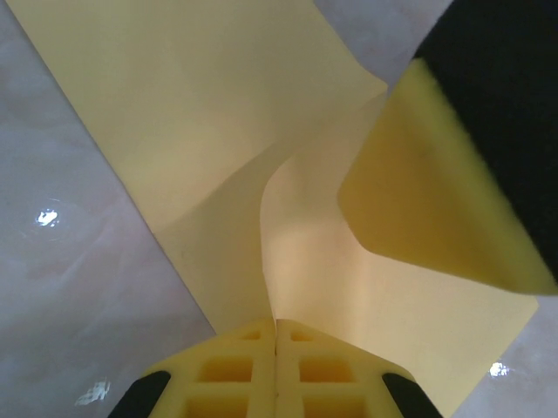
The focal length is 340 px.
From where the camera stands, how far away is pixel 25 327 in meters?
0.082

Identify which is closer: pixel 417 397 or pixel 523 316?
pixel 417 397

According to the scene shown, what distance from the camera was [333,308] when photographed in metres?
0.100

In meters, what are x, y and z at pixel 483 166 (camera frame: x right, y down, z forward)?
(0.027, -0.006, 0.043)

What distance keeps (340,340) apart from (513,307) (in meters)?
0.082

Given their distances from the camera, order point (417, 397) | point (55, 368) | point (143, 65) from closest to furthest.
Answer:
1. point (417, 397)
2. point (55, 368)
3. point (143, 65)

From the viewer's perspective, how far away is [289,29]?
12.5 cm

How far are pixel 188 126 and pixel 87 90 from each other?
31mm

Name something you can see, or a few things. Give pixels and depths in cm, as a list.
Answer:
- pale marbled worktop (70, 261): 8.8 cm

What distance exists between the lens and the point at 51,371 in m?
0.082

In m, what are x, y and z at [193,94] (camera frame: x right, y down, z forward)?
(-0.025, -0.037, 0.109)

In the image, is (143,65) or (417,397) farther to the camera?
(143,65)

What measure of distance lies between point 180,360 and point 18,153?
71 mm

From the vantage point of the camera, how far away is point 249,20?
0.121 metres

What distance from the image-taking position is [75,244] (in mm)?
90

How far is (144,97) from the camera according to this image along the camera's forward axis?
0.104 m

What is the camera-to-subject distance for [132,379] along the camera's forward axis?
8.6 cm

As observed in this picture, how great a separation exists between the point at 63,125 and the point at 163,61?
3.6cm
